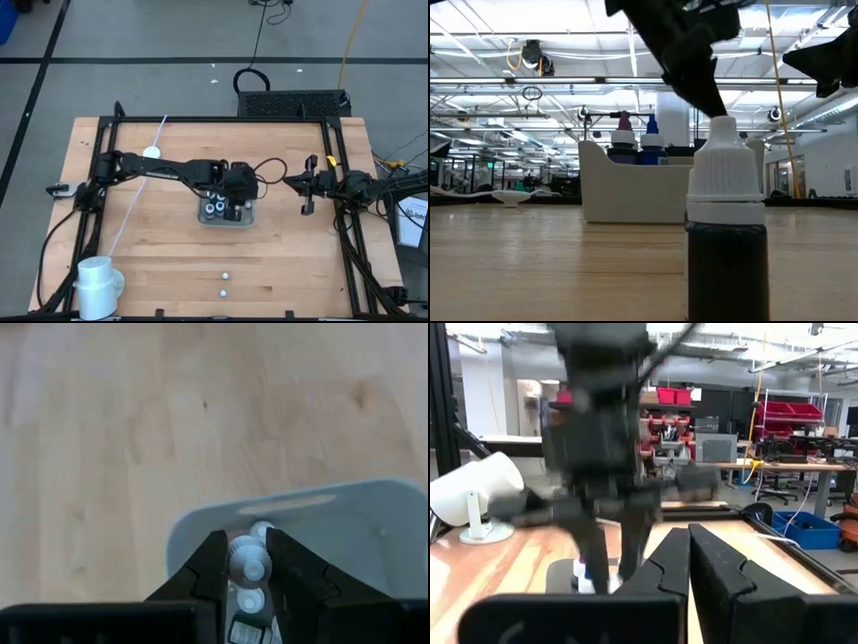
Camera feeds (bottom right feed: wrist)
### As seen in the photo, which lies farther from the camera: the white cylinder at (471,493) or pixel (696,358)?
pixel (696,358)

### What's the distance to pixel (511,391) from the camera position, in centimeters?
458.3

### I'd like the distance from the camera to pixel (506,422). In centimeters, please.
465.4

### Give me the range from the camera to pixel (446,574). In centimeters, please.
49.0

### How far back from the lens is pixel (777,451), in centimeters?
268.6

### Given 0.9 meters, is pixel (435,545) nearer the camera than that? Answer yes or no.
Yes

